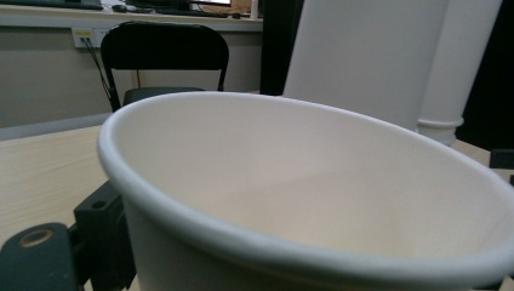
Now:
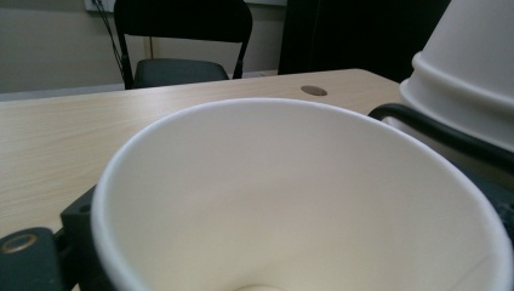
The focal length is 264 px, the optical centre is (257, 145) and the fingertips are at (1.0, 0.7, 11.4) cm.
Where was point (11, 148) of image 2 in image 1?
[13, 178]
